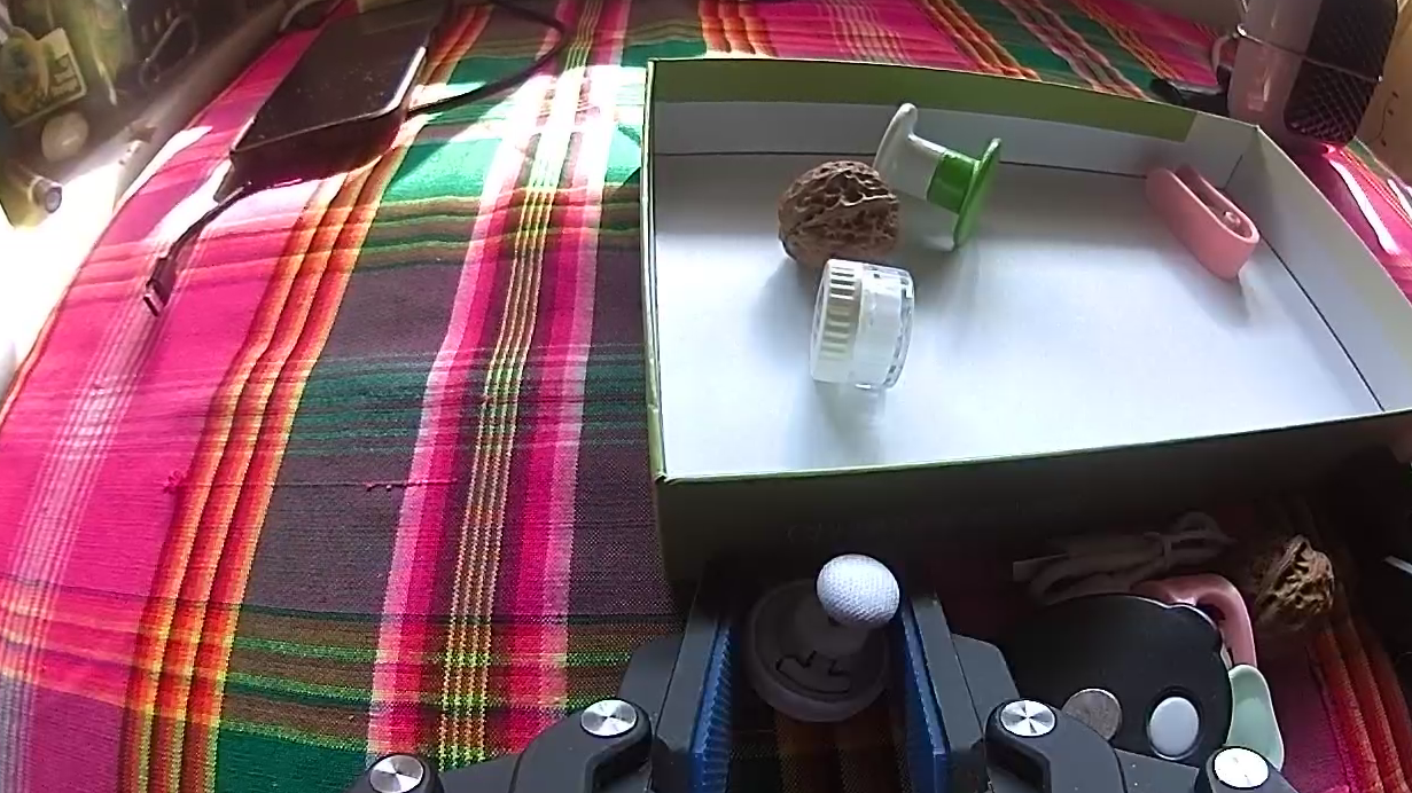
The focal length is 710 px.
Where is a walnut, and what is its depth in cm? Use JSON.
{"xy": [840, 213], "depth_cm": 16.7}
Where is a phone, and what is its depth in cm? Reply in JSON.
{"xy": [338, 91], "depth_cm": 21.3}
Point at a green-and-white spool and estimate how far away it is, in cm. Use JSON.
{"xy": [943, 177], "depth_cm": 18.6}
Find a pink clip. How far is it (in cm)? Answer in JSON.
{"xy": [1204, 219], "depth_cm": 21.3}
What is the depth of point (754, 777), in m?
0.11
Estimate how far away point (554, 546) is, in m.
0.13
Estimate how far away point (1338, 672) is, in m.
0.13
